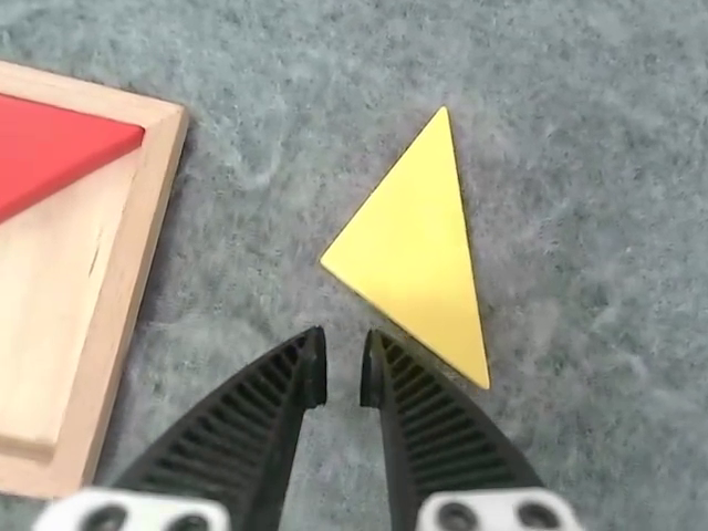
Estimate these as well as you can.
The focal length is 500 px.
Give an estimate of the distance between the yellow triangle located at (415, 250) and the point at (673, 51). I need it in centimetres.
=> 13.8
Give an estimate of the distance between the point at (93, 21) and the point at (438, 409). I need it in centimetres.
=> 17.2
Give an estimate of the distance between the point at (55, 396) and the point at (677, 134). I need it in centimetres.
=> 23.7
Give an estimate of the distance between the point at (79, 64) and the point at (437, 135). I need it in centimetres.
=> 12.4
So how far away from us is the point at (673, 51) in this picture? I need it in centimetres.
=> 19.9
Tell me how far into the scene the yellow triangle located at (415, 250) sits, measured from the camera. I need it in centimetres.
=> 16.6
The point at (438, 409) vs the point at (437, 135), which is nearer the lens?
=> point at (438, 409)
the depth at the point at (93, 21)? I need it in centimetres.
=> 17.1
